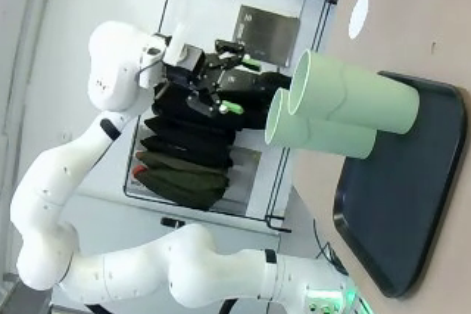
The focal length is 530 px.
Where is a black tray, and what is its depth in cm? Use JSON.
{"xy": [392, 196], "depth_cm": 71.0}
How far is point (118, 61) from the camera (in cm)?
90.1
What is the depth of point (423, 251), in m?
0.58
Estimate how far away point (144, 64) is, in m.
0.91
